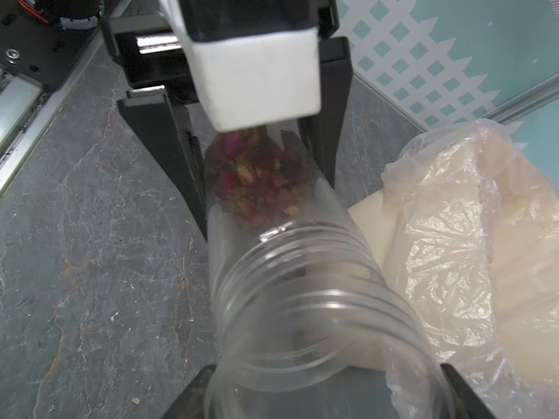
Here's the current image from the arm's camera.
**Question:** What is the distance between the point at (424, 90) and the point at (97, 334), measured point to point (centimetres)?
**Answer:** Around 74.6 cm

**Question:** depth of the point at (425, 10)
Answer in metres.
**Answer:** Around 0.565 m

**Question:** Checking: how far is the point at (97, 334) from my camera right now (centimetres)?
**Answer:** Around 31.5 cm

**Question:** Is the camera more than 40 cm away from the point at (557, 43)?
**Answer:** Yep

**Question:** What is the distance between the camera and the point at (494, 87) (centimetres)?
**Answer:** Around 65.1 cm

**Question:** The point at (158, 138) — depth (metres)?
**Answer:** Around 0.150 m

